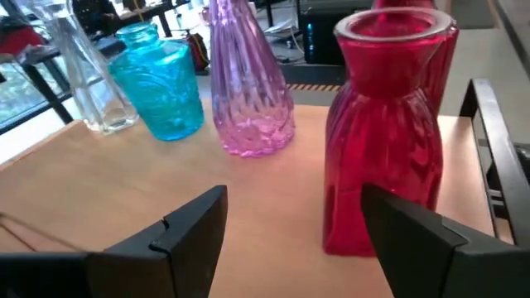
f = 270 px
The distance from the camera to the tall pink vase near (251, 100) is 196 millimeters.
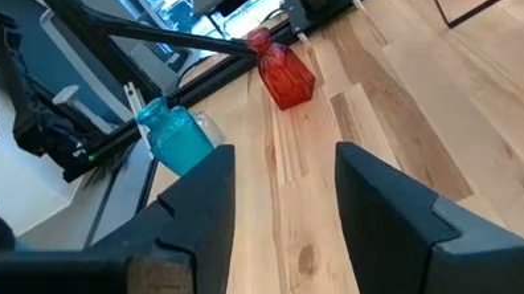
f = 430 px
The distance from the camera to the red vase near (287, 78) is 589 millimeters.
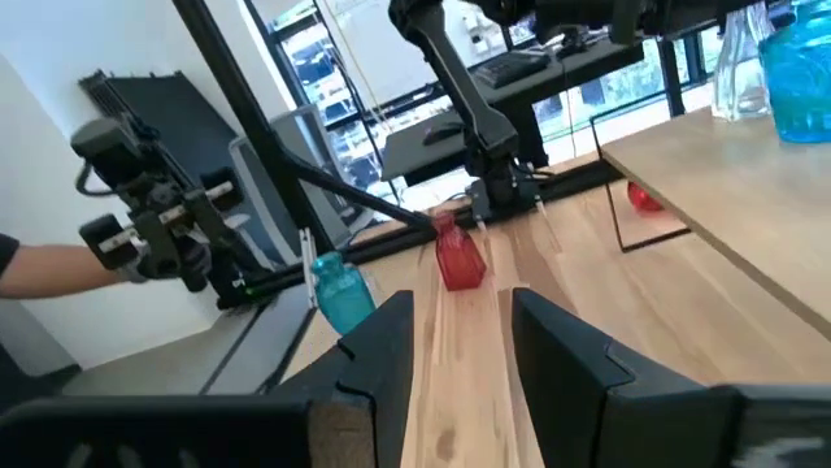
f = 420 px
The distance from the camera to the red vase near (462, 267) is 598 millimeters.
